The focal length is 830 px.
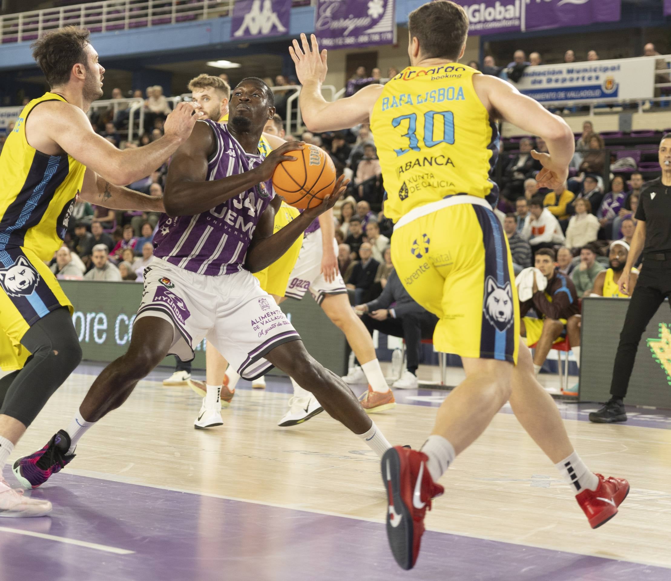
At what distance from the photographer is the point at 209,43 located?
73.4 feet

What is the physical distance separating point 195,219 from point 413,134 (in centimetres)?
135

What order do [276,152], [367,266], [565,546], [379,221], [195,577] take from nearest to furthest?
[195,577], [565,546], [276,152], [367,266], [379,221]

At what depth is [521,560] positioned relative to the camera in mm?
2758

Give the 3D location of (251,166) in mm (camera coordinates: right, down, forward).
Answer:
(-424, -627, 4199)

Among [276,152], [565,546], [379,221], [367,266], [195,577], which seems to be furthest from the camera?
[379,221]

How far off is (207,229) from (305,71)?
35.4 inches

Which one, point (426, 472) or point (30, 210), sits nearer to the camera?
point (426, 472)

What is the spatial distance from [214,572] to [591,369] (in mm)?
6051

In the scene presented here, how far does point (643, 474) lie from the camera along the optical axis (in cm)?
446

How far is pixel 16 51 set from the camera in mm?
26000

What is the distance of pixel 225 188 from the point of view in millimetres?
3537

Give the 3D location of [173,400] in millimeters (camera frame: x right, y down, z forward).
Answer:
(-1418, 965, 7301)

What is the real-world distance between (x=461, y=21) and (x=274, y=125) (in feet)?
12.0

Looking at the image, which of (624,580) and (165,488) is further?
(165,488)

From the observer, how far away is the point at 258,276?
565 cm

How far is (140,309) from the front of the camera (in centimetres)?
375

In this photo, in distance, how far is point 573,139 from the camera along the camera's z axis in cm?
271

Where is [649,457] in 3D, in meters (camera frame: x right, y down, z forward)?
(1.90, 1.01, 5.03)

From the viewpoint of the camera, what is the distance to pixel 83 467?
4.19m

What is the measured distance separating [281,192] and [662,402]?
5.13m

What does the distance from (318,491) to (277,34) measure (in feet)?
61.2

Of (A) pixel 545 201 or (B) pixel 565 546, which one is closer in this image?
(B) pixel 565 546
